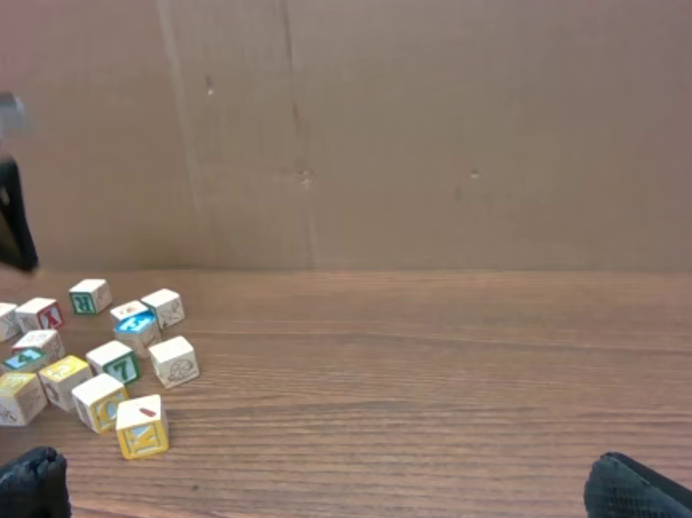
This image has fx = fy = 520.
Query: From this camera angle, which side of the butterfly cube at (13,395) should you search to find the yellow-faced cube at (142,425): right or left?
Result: Right.
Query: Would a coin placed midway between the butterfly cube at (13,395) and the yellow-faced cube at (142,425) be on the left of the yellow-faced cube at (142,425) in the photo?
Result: Yes.
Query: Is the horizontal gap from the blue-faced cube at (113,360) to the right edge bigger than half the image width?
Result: Yes.
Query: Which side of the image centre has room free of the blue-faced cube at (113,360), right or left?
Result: Right.
